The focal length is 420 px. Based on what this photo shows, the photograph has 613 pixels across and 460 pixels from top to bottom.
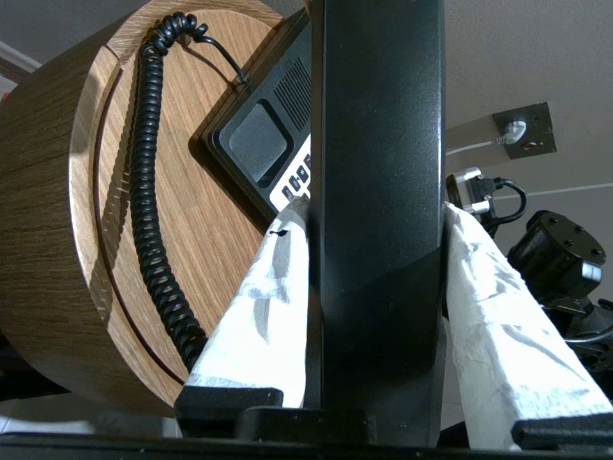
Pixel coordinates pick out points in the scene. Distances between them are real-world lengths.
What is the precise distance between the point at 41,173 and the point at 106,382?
15.5 cm

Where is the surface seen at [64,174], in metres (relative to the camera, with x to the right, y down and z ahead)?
(-0.151, -0.035, 0.273)

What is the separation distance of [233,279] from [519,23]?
467mm

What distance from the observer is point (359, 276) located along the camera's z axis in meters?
0.119

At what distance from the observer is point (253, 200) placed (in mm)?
349

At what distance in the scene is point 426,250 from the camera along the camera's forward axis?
0.386ft

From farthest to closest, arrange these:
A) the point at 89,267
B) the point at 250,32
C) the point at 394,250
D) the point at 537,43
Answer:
the point at 537,43
the point at 250,32
the point at 89,267
the point at 394,250

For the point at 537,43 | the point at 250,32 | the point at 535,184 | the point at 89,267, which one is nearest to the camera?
the point at 89,267

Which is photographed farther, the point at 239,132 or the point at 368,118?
the point at 239,132

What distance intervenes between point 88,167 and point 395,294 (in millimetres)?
239

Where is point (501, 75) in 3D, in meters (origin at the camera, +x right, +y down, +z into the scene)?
(0.289, -0.228, 0.598)

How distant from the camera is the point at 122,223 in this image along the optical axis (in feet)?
0.970

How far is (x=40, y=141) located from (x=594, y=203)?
981 mm

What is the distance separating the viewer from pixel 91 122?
27.9 centimetres

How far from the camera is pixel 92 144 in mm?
281

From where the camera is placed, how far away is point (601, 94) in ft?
1.990

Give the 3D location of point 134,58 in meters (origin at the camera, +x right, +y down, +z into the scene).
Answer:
(-0.119, -0.119, 0.299)

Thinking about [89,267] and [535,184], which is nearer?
[89,267]

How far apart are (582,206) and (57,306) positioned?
3.180ft

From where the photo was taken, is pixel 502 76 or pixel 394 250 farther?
pixel 502 76

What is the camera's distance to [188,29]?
1.036 ft

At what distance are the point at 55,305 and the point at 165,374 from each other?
91 millimetres

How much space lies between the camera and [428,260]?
0.118 meters
